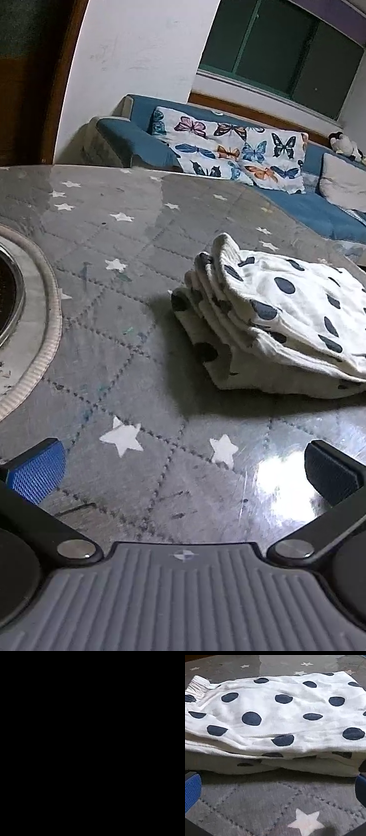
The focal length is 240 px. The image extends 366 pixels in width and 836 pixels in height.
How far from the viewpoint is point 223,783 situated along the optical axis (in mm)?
210

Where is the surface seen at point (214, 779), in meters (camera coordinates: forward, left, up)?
(0.217, 0.056, -0.032)

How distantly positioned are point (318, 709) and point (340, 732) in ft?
0.159

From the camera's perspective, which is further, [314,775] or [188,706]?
[188,706]

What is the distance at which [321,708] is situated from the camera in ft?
0.761

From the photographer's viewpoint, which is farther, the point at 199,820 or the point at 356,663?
the point at 356,663

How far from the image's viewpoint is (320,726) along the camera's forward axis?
0.202 meters

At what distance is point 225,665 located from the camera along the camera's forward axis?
50.9 centimetres

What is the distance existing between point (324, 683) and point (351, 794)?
0.492ft

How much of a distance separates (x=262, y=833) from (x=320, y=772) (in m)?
0.069

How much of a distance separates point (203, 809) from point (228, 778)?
3.9 cm

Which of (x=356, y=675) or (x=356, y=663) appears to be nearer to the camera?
(x=356, y=675)

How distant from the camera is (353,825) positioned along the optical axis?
0.155 metres

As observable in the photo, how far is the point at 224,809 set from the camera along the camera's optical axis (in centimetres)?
18.6

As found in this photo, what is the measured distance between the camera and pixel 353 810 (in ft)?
0.544

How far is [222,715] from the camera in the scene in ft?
0.769

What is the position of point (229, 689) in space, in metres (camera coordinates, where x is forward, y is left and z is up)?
(0.268, 0.054, 0.064)

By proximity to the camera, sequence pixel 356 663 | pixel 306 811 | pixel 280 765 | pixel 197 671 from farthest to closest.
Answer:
1. pixel 197 671
2. pixel 356 663
3. pixel 280 765
4. pixel 306 811

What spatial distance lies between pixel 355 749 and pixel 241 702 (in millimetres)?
129

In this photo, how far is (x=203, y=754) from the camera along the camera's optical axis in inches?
7.91

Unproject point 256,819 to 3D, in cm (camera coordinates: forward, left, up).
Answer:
(17.5, 1.4, -5.6)

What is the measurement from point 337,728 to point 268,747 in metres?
0.059

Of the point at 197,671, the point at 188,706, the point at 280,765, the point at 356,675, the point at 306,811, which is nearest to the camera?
the point at 306,811
